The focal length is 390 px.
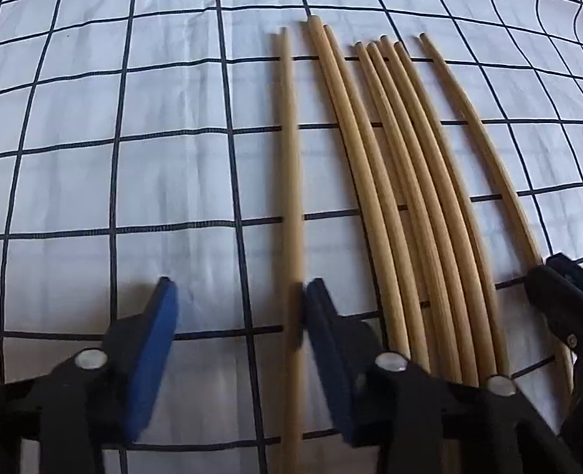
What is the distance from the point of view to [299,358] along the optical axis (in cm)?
12.6

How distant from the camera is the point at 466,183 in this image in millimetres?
157

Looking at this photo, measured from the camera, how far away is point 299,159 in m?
0.149

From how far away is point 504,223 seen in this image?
0.154 metres

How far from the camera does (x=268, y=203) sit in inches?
5.59

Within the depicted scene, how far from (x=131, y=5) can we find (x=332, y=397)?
203 millimetres

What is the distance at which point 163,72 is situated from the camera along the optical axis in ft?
0.506

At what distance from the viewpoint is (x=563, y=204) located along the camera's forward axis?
0.163 m

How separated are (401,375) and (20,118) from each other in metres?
0.181

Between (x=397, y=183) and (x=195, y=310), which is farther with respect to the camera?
(x=397, y=183)

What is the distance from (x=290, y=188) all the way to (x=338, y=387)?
8.0 cm

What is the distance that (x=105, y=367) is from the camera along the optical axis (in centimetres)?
7.4

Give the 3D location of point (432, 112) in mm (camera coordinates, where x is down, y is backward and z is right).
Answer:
(-55, -162, 67)

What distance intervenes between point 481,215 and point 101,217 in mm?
156

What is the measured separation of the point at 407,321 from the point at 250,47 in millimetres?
138

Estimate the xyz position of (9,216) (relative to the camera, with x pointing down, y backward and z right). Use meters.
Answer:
(-0.005, -0.124, -0.113)

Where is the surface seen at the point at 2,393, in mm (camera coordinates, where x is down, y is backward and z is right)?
(37, -61, -61)

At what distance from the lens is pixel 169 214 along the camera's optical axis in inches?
5.29

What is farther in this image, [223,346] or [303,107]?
[303,107]

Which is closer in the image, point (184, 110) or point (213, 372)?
point (213, 372)

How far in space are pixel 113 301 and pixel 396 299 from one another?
99mm
